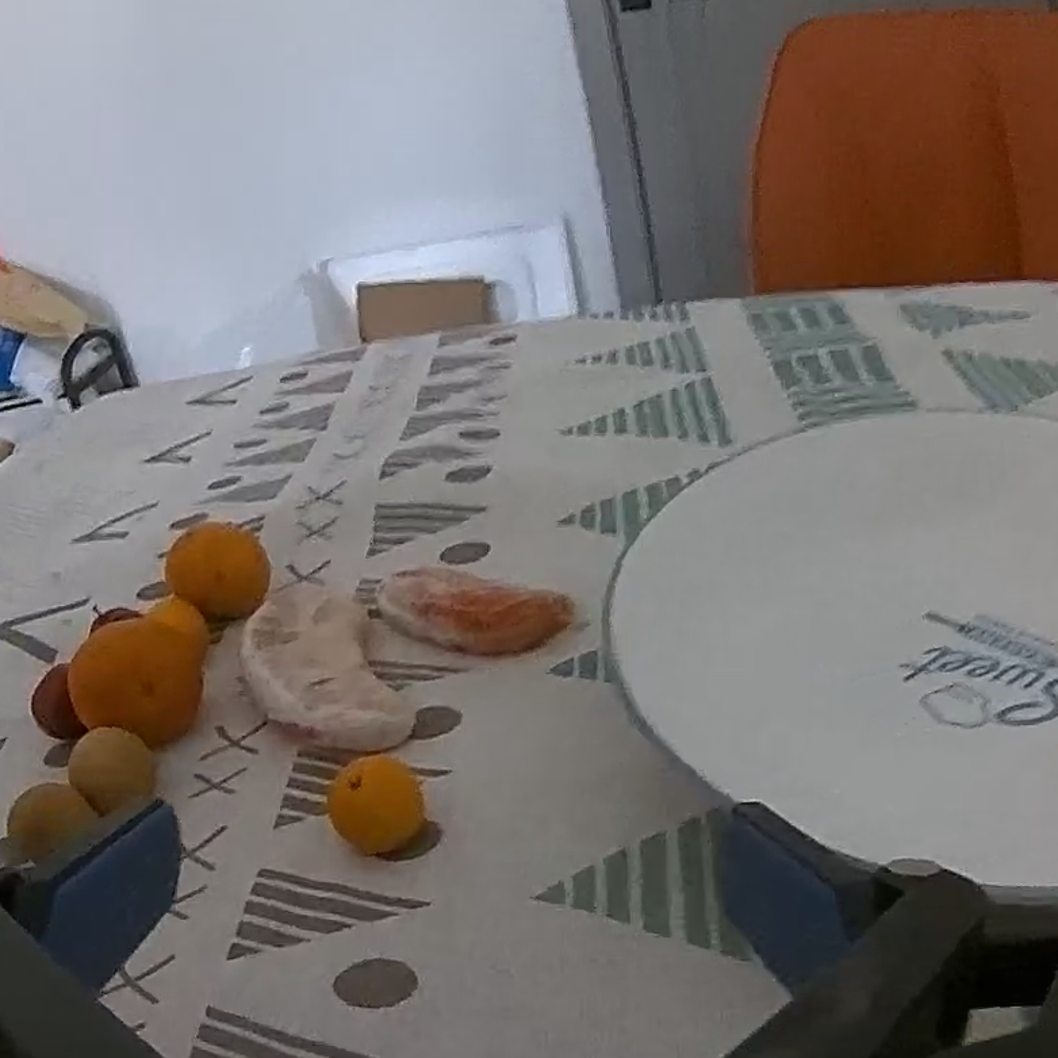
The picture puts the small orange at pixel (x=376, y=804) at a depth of 9.9 inches.
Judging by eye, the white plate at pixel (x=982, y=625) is 10.6 inches from the camera.
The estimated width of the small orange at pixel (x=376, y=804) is 1.0 inches.
